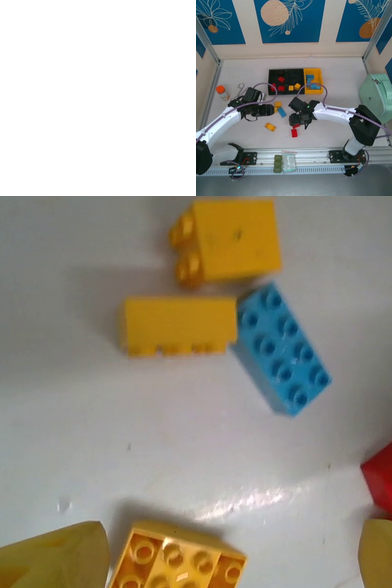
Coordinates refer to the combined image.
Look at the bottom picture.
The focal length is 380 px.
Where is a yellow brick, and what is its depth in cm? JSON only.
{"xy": [176, 568], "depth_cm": 17.5}
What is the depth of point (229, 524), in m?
0.210
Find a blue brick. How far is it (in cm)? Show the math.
Pixel: (283, 362)
Edge pixels: (243, 300), (308, 404)
Size in the image = sqrt((308 - 243)^2 + (404 - 300)^2) = 123 px
True size ≈ 6.2 cm
Distance from the camera = focal length * true size / size in the image = 380 * 6.2 / 123 = 19.2 cm
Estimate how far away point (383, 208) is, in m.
0.232
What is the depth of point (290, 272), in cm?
21.1
